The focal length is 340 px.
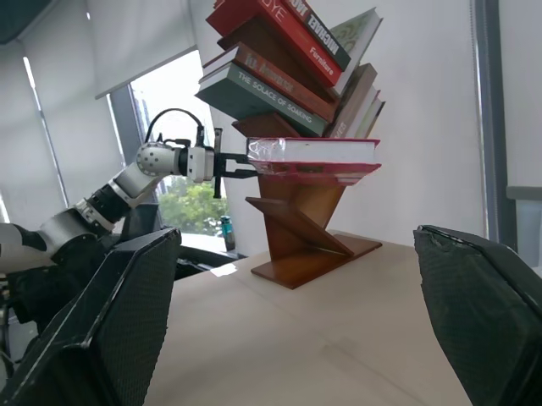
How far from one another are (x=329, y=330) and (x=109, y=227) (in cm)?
37.7

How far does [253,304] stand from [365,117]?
426 millimetres

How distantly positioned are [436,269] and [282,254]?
73.7cm

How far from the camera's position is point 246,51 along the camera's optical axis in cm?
48.8

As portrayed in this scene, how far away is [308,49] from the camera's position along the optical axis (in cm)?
54.4

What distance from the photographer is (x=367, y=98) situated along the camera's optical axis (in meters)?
0.657

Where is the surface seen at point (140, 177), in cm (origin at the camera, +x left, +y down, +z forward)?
(20.9, -4.3, 54.2)

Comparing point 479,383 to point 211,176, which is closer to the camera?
point 479,383

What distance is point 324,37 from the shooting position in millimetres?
557

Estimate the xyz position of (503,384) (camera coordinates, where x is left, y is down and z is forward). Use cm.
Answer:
(-4.3, 3.4, 6.1)

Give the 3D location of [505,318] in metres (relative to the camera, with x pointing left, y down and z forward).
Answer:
(-0.043, 0.021, 0.061)

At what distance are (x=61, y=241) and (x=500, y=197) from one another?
0.883 metres

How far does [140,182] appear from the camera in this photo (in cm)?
54.1

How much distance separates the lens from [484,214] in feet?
2.612

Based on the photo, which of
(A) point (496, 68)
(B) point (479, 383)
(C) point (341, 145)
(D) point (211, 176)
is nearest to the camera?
(B) point (479, 383)

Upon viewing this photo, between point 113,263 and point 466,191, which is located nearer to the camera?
point 113,263

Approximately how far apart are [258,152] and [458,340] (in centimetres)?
33.8

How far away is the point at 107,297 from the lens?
0.206ft

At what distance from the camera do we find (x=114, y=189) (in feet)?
1.733

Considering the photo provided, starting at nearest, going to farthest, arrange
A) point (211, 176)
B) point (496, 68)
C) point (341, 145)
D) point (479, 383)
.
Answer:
point (479, 383), point (341, 145), point (211, 176), point (496, 68)

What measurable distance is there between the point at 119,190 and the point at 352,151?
0.364 meters

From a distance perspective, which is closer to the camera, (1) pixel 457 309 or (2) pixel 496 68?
(1) pixel 457 309

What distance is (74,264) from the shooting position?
19.54 inches
